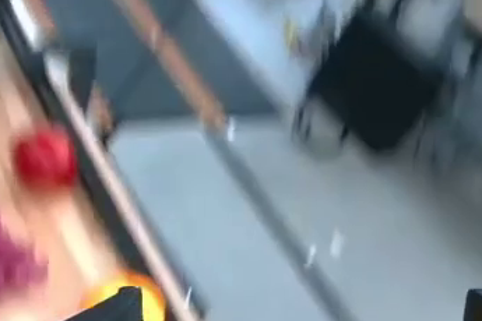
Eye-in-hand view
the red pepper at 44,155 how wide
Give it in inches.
My estimate is 2.2in.
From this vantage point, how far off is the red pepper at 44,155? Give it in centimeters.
Looks like 42.8cm.
